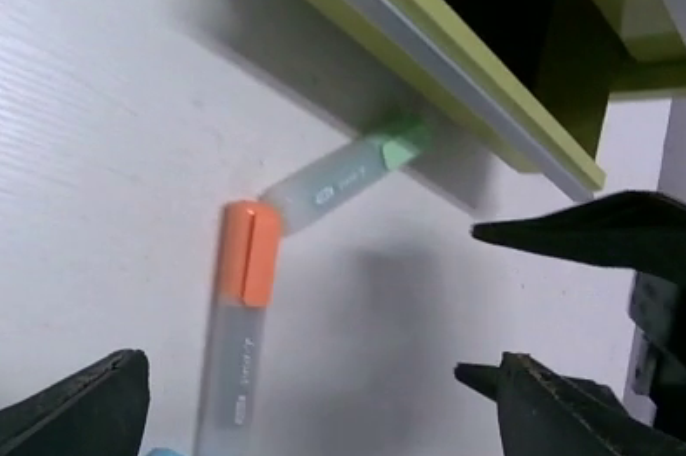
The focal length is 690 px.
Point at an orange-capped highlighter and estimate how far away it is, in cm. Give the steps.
Position in the image: (249, 227)
Edges: (209, 332), (259, 338)
Apparent size = sqrt((259 - 209)^2 + (338 - 332)^2) = 50 px
Physical size: about 2.2 cm
Depth = focal length * physical size / apparent size = 690 * 2.2 / 50 = 30.4 cm
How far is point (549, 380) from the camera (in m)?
0.122
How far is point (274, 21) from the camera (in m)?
0.308
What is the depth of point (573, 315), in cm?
59.0
